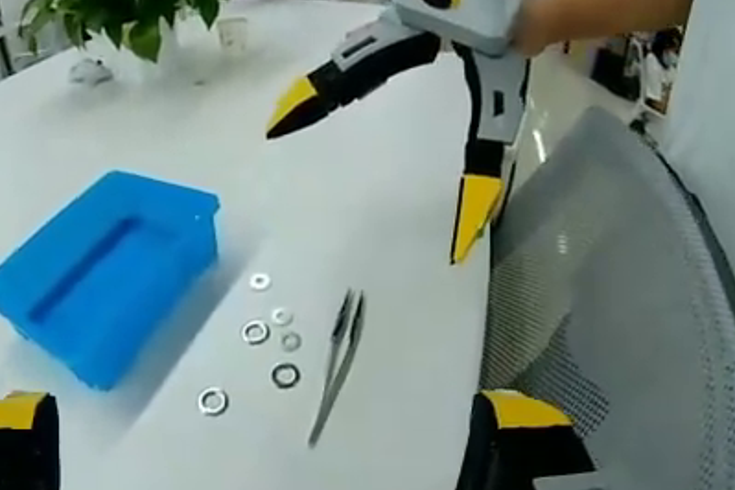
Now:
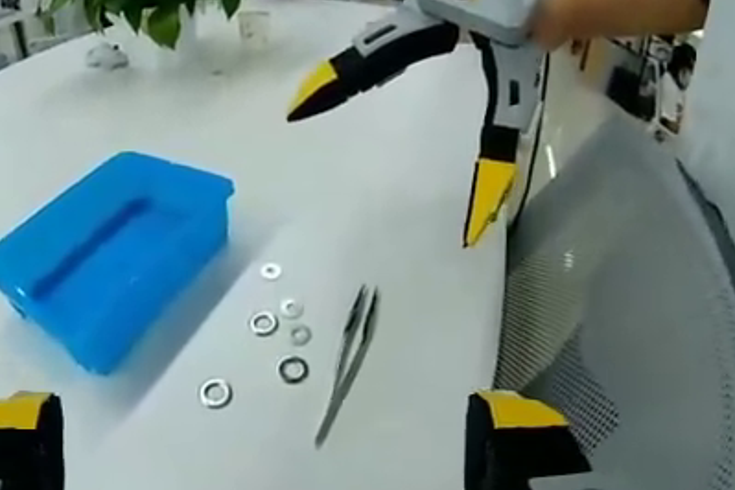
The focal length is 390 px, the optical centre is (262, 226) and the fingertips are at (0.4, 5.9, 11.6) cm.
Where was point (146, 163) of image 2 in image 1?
[134, 181]
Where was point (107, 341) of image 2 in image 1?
[108, 358]
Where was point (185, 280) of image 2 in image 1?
[178, 295]
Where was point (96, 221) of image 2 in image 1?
[90, 242]
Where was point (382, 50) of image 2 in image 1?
[361, 63]
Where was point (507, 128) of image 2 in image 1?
[492, 141]
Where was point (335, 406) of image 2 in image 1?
[326, 409]
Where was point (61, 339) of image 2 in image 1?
[62, 358]
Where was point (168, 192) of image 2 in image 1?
[157, 210]
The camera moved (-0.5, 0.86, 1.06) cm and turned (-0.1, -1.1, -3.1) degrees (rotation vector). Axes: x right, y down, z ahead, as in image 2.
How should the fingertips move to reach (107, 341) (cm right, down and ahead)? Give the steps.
Match in image 1: (108, 358)
Lens distortion: too large to triangulate
Depth ~ 21.2 cm
Right of the camera ~ -9.2 cm
Down from the camera ~ 6.9 cm
Offset = (right, down, depth) - fingertips = (-9.2, 6.9, 21.2) - (0.4, 5.9, 11.6) = (-9.6, 1.0, 9.6) cm
Between the fingers? no
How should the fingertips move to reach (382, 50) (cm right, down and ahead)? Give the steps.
Match in image 1: (361, 63)
Lens distortion: too large to triangulate
Depth ~ 23.9 cm
Right of the camera ~ 8.2 cm
Down from the camera ~ -12.0 cm
Offset = (right, down, depth) - fingertips = (8.2, -12.0, 23.9) - (0.4, 5.9, 11.6) = (7.8, -17.9, 12.3) cm
Between the fingers? no
